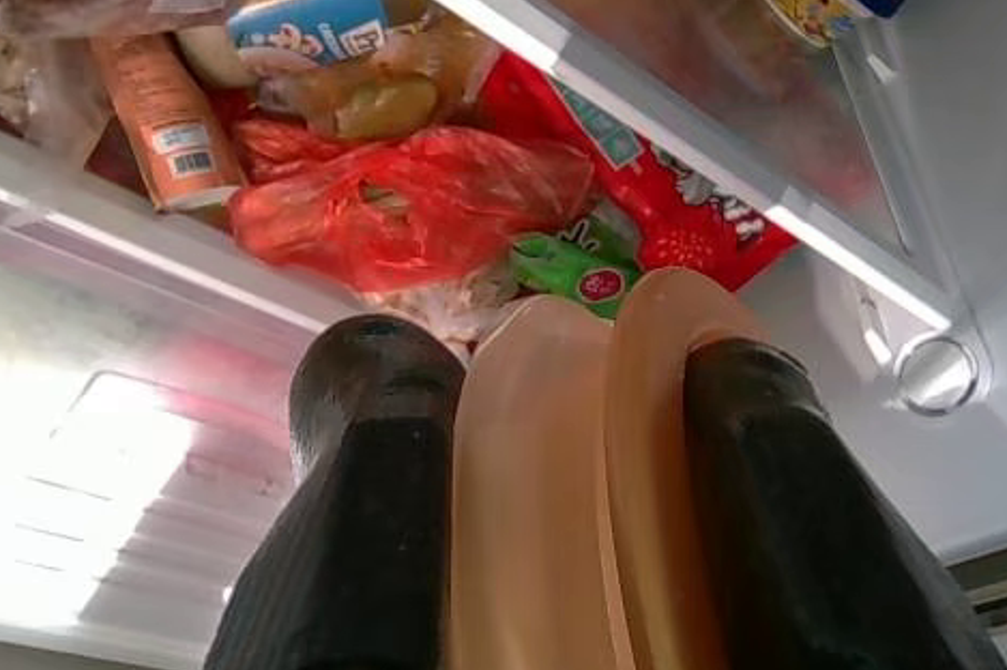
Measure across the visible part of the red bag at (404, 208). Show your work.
Physical size: about 18.3 cm
Opposite edges: (230, 203), (578, 214)
Size in pixels = sqrt((578 - 230)^2 + (214 - 203)^2) = 348 px
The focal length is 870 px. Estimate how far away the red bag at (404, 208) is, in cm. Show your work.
Depth = focal length * physical size / size in pixels = 870 * 18.3 / 348 = 45.8 cm
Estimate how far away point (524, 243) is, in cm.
46.0
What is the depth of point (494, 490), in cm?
7.5
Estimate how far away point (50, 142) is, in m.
0.397
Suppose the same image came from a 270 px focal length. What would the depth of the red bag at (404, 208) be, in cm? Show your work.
Depth = focal length * physical size / size in pixels = 270 * 18.3 / 348 = 14.2 cm
